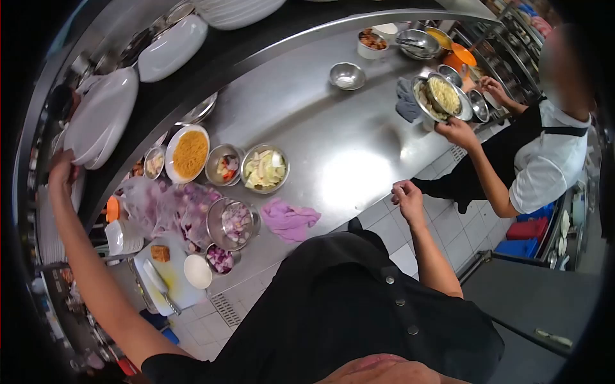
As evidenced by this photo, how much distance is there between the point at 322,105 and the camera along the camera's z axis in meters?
0.753

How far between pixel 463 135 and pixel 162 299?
1376 millimetres

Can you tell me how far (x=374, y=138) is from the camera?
761mm

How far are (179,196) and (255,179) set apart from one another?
355 mm

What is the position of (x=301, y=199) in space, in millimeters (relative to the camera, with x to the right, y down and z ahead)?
(-48, 20, 714)

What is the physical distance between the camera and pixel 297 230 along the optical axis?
0.680 m

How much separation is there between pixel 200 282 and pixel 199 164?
46.8cm

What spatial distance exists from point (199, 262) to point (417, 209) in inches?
29.13

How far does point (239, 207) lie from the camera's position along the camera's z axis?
0.707 meters

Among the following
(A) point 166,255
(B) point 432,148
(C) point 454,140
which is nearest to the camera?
(C) point 454,140

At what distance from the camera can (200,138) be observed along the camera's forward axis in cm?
70.2

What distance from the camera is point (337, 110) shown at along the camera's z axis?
2.472 ft

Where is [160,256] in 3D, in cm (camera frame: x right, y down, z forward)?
(-66.2, 26.7, 61.9)

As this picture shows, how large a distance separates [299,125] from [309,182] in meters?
0.232

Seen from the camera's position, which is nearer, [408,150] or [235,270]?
[235,270]

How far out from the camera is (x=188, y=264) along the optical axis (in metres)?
0.605

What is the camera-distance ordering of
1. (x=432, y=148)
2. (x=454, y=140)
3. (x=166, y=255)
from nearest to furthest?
(x=454, y=140), (x=166, y=255), (x=432, y=148)

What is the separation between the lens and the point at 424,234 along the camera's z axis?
44.6cm

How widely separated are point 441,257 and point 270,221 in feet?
1.768

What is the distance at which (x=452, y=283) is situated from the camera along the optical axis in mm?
355

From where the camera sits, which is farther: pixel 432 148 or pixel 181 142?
pixel 432 148

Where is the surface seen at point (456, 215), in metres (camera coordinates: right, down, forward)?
(1.411, 0.208, 1.589)

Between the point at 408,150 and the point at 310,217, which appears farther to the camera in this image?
the point at 408,150
